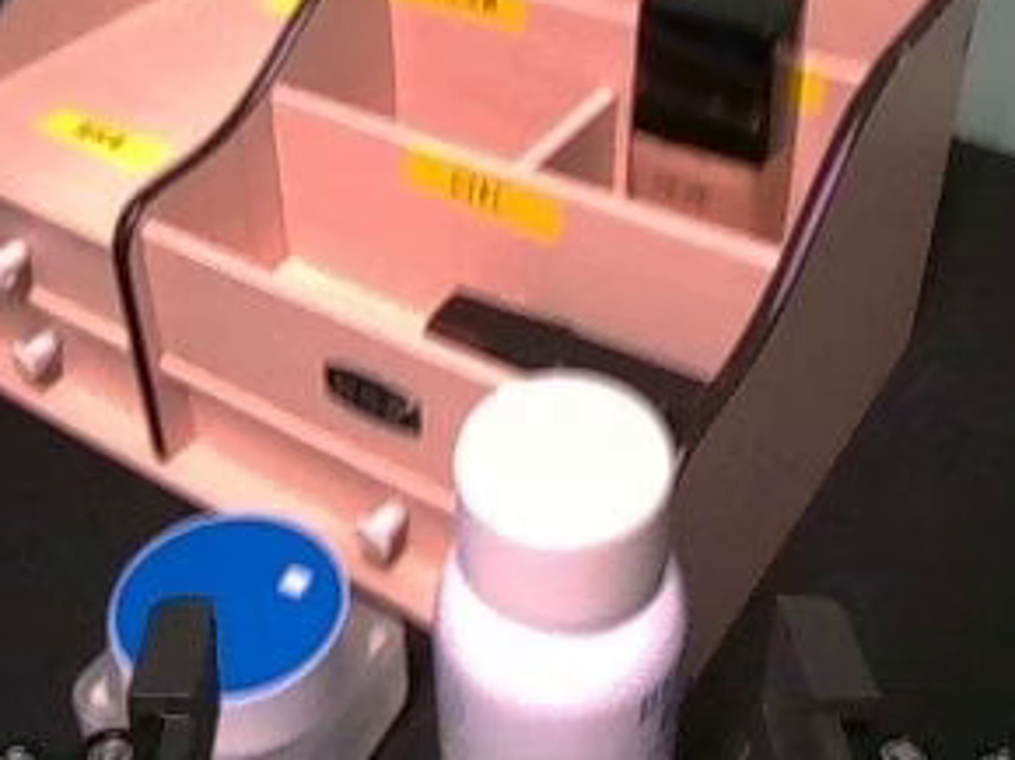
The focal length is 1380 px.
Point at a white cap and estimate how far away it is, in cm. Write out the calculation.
Location: (561, 453)
Endpoints: (565, 372), (565, 628)
Apparent size = 628 − 372 = 256 px
Physical size ≈ 4.1 cm
Distance = focal length × physical size ÷ apparent size = 1380 × 4.1 ÷ 256 = 22.1 cm
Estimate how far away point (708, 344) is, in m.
0.346
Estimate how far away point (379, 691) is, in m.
0.326
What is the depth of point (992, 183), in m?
0.532
